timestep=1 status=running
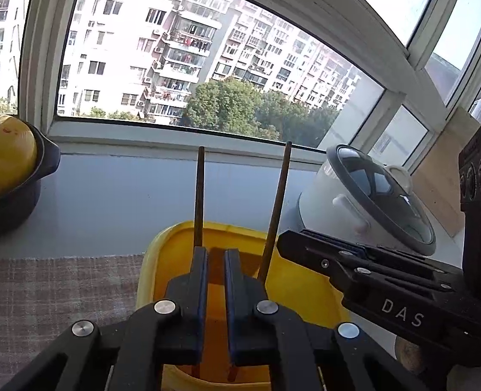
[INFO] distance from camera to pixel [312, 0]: 339 mm
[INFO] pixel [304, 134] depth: 703 mm
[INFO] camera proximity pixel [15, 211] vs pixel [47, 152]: pixel [15, 211]
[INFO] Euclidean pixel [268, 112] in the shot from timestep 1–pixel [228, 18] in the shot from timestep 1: 249 mm
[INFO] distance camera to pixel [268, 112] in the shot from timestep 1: 585 mm
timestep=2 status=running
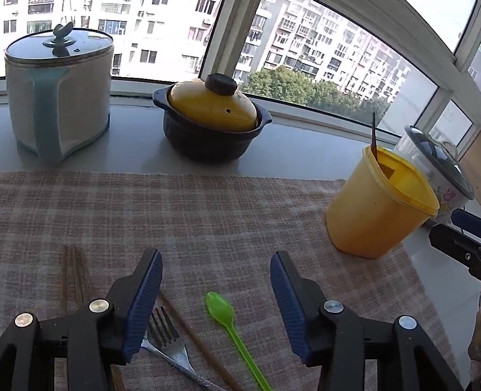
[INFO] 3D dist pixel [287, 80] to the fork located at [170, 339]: 603 mm
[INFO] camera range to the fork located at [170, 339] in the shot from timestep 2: 216 mm
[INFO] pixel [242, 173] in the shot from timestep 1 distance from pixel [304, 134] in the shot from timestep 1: 272 mm
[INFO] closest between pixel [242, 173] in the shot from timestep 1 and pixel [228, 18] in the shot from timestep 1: pixel [228, 18] in the shot from timestep 1
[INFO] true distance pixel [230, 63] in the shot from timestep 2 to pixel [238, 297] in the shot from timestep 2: 425 mm
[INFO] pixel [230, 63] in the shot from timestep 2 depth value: 481 mm
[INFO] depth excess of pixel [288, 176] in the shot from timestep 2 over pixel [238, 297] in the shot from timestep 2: 195 mm
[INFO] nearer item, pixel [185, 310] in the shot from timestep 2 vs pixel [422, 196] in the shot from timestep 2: pixel [185, 310] in the shot from timestep 2
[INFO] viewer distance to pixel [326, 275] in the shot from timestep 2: 340 mm
